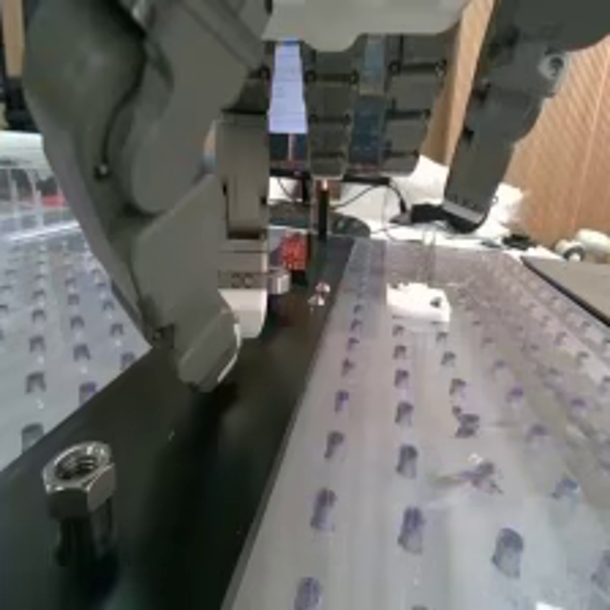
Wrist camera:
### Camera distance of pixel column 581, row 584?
That's 88 mm.

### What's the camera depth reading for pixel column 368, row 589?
84 mm, roughly.

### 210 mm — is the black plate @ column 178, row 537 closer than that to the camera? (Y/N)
Y

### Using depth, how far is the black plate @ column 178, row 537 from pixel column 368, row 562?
45 mm or so.

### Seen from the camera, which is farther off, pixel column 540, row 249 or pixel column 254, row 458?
Pixel column 540, row 249 is more distant.

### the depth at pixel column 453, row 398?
154 mm, roughly.

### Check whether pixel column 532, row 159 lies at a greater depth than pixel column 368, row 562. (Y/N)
Y

